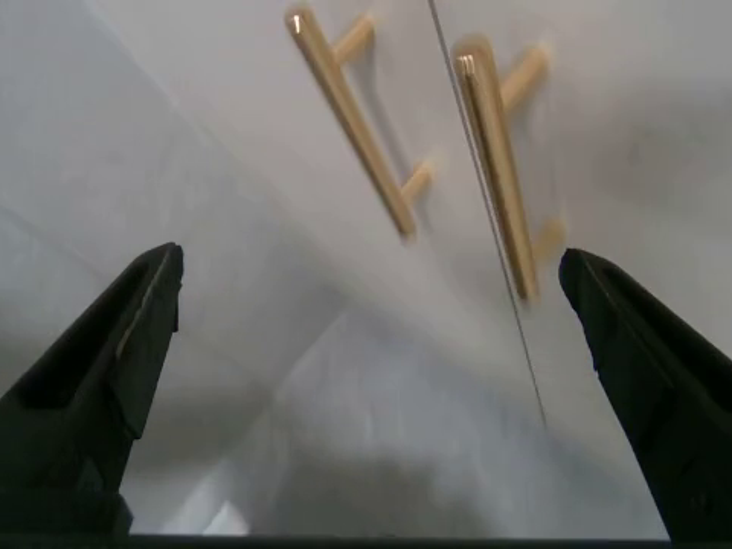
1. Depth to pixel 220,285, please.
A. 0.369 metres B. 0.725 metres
B.
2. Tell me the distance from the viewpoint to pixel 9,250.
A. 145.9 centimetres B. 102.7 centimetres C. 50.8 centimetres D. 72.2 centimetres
C.
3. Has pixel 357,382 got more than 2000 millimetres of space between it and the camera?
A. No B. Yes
A.
